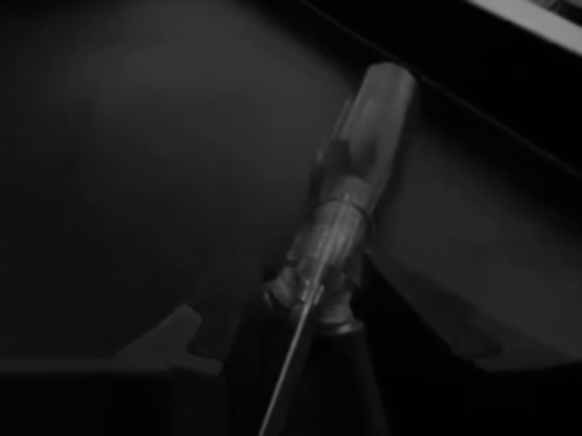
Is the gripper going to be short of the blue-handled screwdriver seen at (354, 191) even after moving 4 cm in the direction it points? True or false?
False.
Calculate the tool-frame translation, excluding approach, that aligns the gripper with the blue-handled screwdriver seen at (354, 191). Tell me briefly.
Approximately 1.4 cm to the right and 1.0 cm up.
